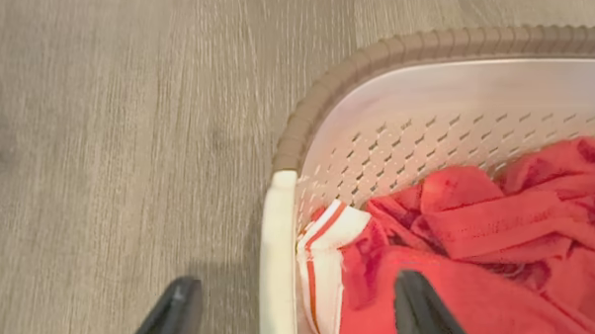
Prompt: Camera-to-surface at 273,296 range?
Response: From where the picture was taken, the surface at 273,296 is about 146 mm away.

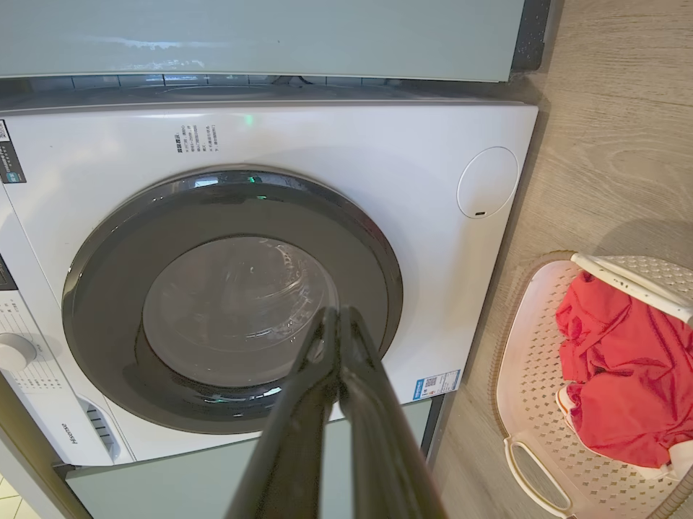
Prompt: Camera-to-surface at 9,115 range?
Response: From where the picture was taken, the surface at 9,115 is about 358 mm away.

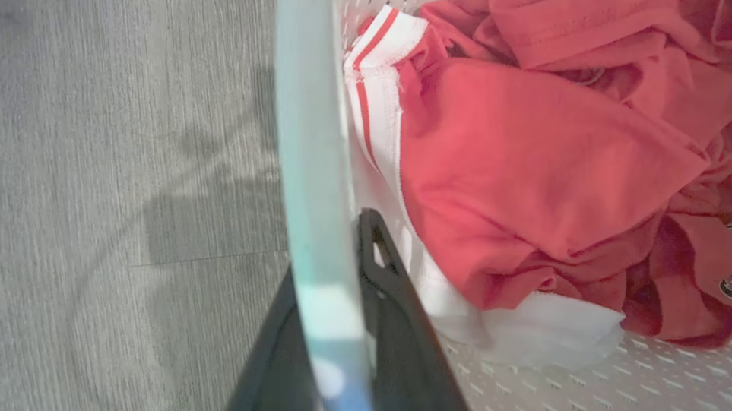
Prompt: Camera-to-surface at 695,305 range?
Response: From where the picture was taken, the surface at 695,305 is about 189 mm away.

